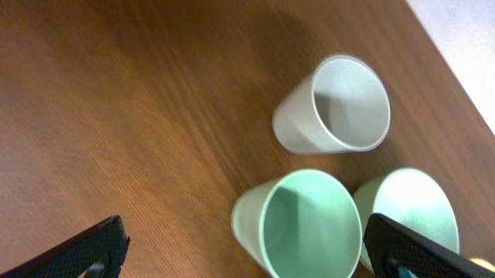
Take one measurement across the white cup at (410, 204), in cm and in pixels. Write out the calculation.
Actual span ≈ 10.7 cm
Edges: (357, 190), (454, 216)
Apparent span = √((454 - 357)² + (216 - 190)²) = 100 px
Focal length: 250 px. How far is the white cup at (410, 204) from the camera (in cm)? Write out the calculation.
Depth = focal length · actual span / apparent span = 250 · 10.7 / 100 = 26.8 cm
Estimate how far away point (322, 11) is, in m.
0.332
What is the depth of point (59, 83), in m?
0.198
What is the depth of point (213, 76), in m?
0.251
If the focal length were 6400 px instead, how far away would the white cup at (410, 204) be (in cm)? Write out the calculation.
Depth = focal length · actual span / apparent span = 6400 · 10.7 / 100 = 684.8 cm
